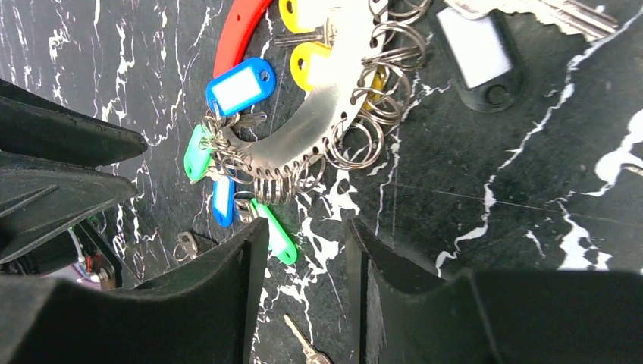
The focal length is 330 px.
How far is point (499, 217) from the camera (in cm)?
12.9
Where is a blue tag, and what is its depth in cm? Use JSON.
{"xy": [244, 86], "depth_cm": 17.9}
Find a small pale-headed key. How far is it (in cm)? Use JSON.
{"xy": [572, 15], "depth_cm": 9.9}
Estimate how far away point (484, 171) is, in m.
0.128
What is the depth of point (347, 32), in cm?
13.5
